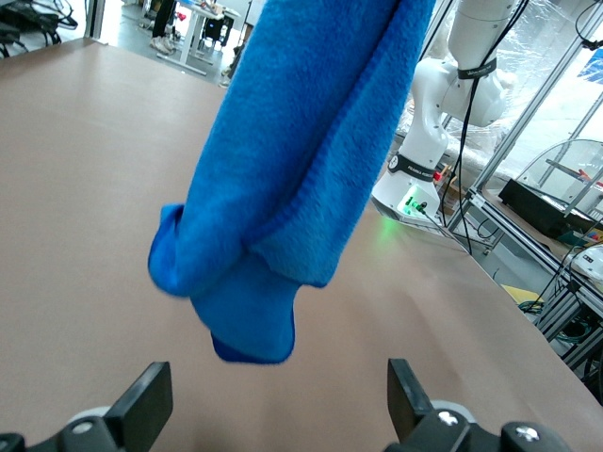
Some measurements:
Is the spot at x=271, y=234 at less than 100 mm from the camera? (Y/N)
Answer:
N
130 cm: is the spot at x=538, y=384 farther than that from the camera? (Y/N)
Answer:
N
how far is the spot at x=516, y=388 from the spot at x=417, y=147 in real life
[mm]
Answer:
626 mm
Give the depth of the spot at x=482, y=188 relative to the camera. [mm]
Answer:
1968 mm
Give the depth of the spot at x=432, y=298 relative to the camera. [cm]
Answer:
69 cm
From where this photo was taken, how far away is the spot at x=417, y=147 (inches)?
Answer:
38 in
